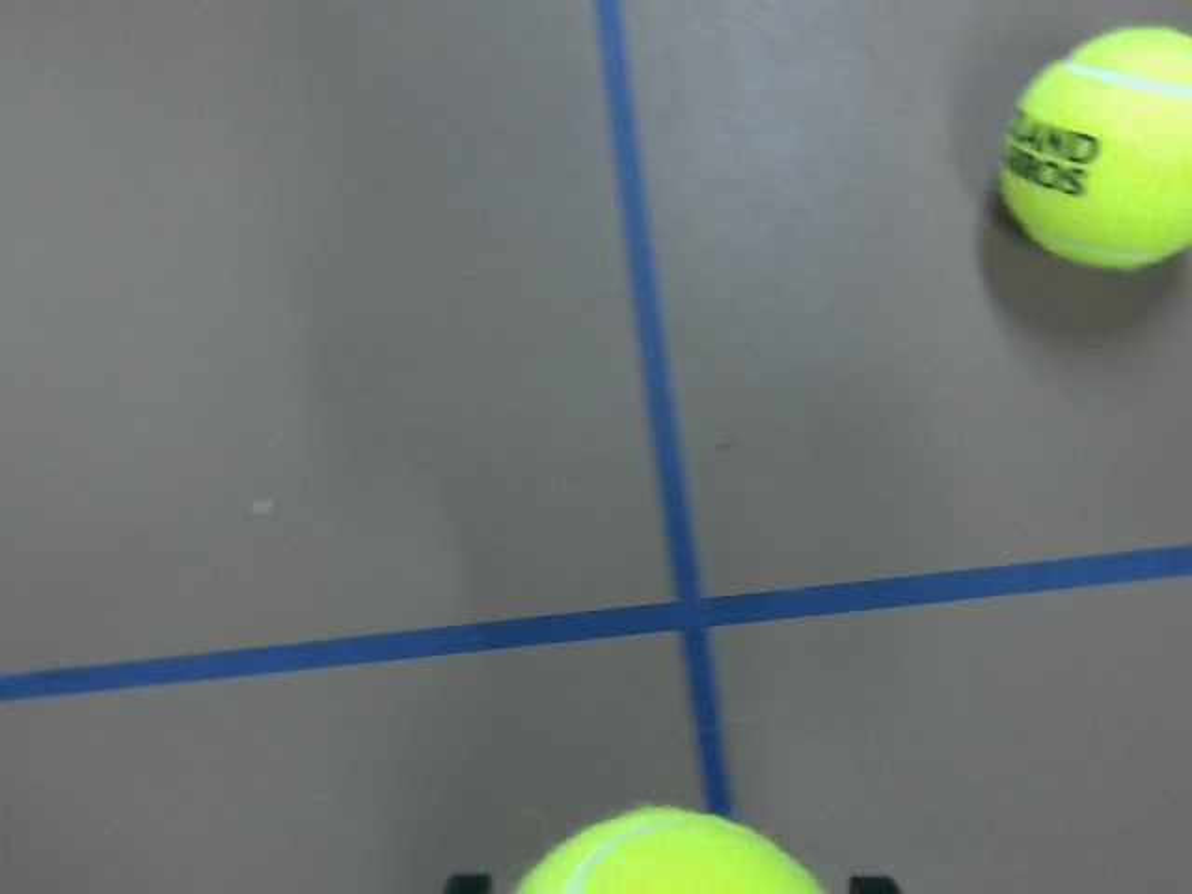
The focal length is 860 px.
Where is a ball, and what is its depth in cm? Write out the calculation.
Position in the image: (1099, 135)
Opposite edges: (1096, 38), (1096, 265)
Span in pixels = 265 - 38 = 227 px
Real span ≈ 7.0 cm
Depth = focal length * real span / span in pixels = 860 * 7.0 / 227 = 26.5 cm
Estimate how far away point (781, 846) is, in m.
0.30
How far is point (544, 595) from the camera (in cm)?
31.6
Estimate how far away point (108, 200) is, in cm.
35.4
